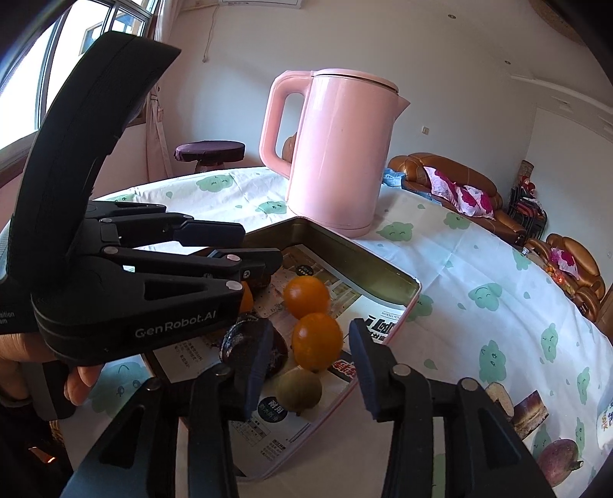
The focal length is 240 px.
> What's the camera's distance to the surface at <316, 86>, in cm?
24.2cm
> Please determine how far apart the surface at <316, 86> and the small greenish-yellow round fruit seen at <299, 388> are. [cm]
32.6cm
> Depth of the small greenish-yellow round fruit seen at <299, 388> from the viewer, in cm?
12.0cm
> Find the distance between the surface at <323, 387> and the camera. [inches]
5.7in
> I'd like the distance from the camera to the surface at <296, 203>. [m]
0.332m
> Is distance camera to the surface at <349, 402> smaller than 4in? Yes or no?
no
